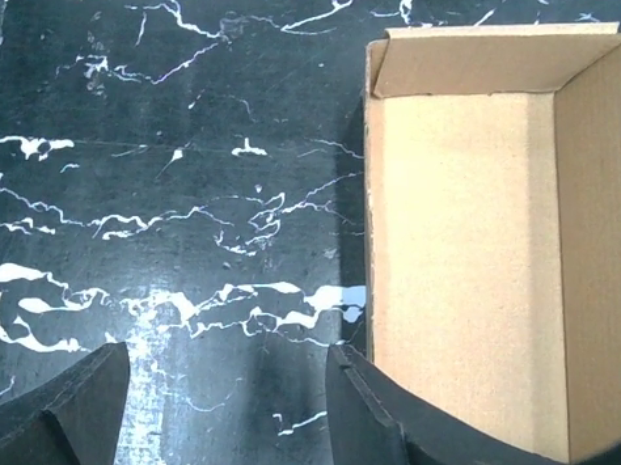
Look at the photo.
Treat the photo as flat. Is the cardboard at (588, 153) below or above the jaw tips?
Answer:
above
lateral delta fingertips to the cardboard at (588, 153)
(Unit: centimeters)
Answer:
15.3 centimetres to the right
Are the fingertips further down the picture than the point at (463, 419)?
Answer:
no
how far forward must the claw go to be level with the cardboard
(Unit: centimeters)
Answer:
11.5 centimetres
